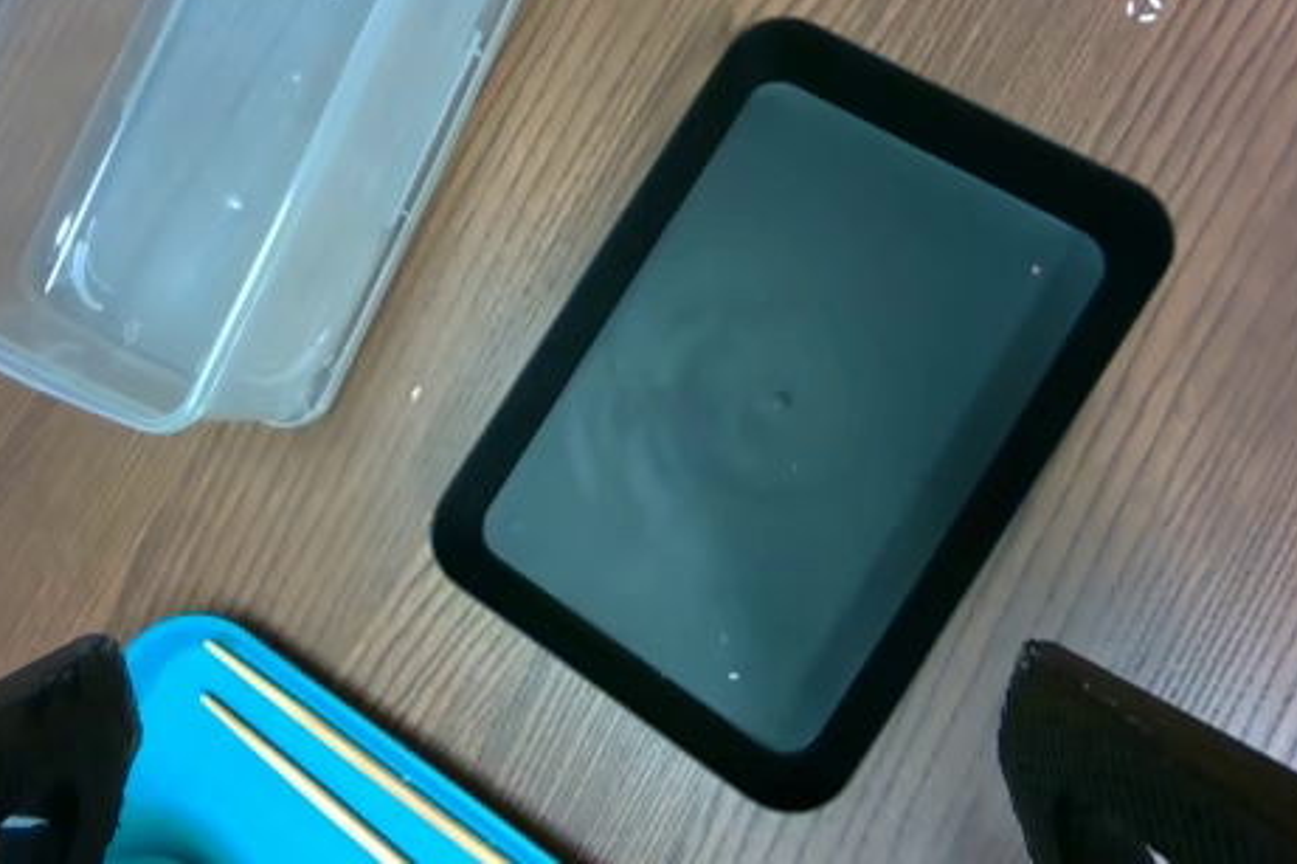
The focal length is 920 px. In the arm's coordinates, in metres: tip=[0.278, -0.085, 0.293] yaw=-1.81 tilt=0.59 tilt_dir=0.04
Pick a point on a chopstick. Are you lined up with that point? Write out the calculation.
Chopstick: at (341, 750)
Going straight down, the gripper lands at: (694, 532)
Gap right in the image ~ -0.154 m
Gap up in the image ~ -0.097 m
Image right, in the arm's axes = (cos(yaw), sin(yaw)) = (cos(-1.81), sin(-1.81)) = (-0.237, -0.972)
Image up, in the arm's axes = (-sin(yaw), cos(yaw)) = (0.972, -0.237)
Move = gap right * image right + gap up * image up = -0.154 * (-0.237, -0.972) + (-0.097) * (0.972, -0.237) = (-0.058, 0.173) m
Target = tip + move = (0.278, -0.085) + (-0.058, 0.173) = (0.220, 0.088) m
Length of the move = sqrt((-0.058)**2 + 0.173**2) = 0.182 m
Lined up (within 0.02 m)? 0.182 >= 0.02, so no
